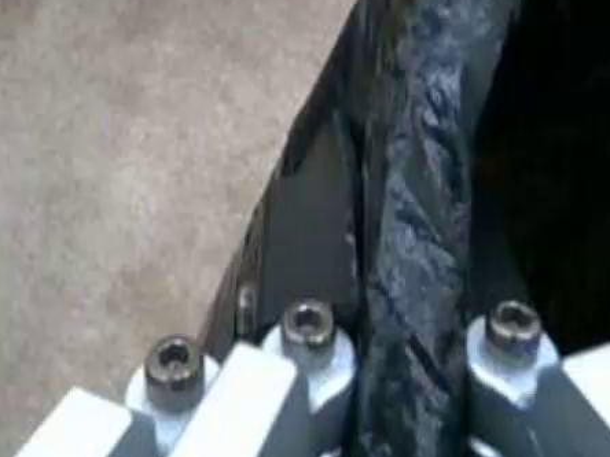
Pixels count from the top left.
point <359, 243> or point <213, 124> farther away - Point <213, 124>
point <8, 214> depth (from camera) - 58.1 cm
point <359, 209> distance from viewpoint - 11.3 cm
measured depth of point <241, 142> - 71.1 cm
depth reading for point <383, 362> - 9.3 cm
